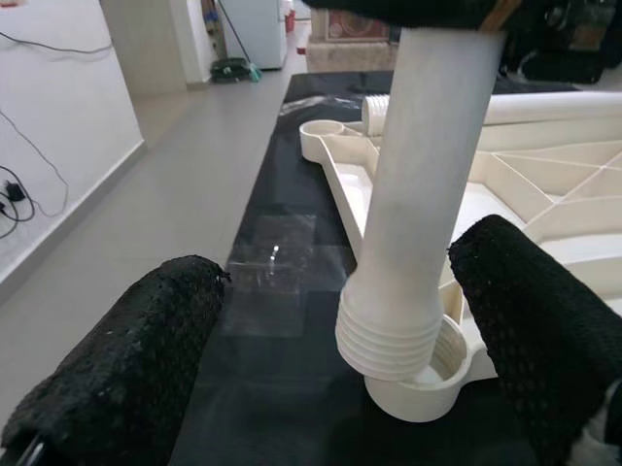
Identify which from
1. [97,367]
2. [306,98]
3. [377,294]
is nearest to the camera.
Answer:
[97,367]

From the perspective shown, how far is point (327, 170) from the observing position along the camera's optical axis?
1.416ft

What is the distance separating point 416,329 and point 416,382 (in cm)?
4.0

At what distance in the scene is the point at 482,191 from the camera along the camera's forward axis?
1.292 ft

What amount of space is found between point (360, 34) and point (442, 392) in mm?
1132

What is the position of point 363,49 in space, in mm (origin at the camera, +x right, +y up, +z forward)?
(136, 524, 1106)

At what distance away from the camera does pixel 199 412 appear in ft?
0.717

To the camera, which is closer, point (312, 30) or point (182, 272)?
point (182, 272)

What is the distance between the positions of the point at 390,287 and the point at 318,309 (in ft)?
0.419

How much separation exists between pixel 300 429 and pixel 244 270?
0.144m

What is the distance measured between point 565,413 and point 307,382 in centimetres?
18.7

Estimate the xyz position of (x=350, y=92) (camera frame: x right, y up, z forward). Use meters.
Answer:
(0.063, 0.259, 0.717)

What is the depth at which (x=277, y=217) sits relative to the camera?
38.6 centimetres

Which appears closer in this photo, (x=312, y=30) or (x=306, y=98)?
(x=306, y=98)

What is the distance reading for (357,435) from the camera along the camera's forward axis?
207mm

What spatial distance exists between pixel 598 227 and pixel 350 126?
0.287 m

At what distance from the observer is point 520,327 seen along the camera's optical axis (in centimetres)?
7.3

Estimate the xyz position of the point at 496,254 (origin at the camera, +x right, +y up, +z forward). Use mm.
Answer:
(39, -4, 84)

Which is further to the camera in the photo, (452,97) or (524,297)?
(452,97)

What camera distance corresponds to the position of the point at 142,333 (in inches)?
2.56

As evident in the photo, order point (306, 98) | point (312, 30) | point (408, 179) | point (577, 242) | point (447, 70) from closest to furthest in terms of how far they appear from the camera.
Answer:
point (447, 70) < point (408, 179) < point (577, 242) < point (306, 98) < point (312, 30)

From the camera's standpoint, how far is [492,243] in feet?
0.286

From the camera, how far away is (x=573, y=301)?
0.065m
